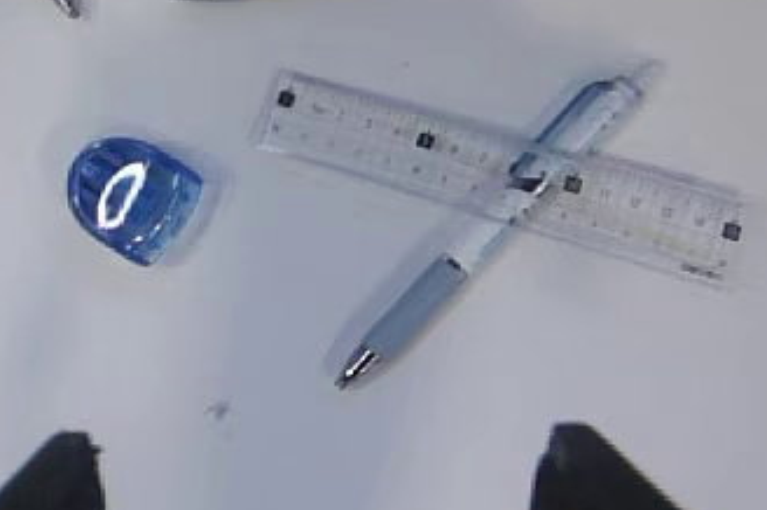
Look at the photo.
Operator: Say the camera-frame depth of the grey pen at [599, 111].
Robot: 14.7 inches
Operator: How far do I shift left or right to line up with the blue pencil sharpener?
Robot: left 2.1 inches
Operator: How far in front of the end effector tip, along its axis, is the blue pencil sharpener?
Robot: 9.5 inches
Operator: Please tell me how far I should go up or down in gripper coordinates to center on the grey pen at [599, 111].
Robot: down 1.9 inches
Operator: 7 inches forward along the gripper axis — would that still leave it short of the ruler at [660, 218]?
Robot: yep
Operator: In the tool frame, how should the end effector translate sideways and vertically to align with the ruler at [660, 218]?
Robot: right 4.6 inches / down 3.1 inches
